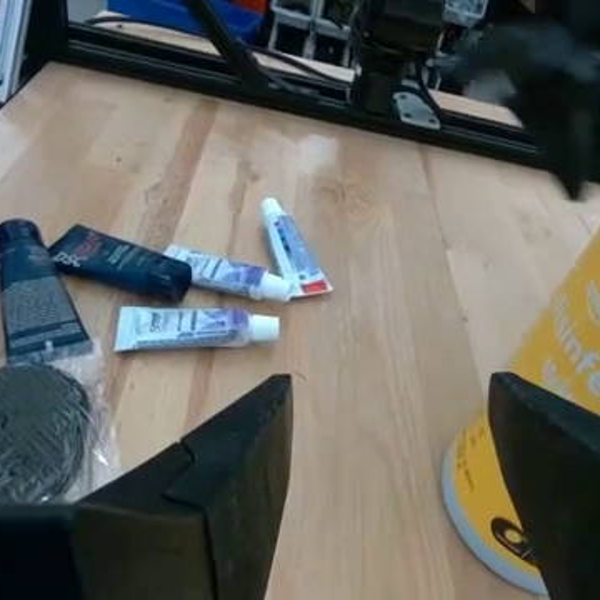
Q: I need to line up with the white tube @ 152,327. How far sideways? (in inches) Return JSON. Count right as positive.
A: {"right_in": -5.0}
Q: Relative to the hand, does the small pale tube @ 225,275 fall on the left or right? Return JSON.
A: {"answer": "left"}
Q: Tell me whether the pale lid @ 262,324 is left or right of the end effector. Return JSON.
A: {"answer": "left"}
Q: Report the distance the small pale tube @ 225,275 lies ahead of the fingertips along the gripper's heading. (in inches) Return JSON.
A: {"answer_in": 10.5}
